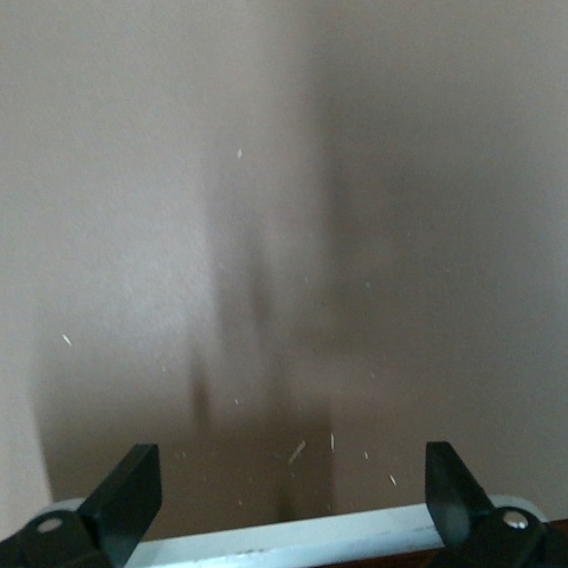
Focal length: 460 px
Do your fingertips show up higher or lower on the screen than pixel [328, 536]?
higher
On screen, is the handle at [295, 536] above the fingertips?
no
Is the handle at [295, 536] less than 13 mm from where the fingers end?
no
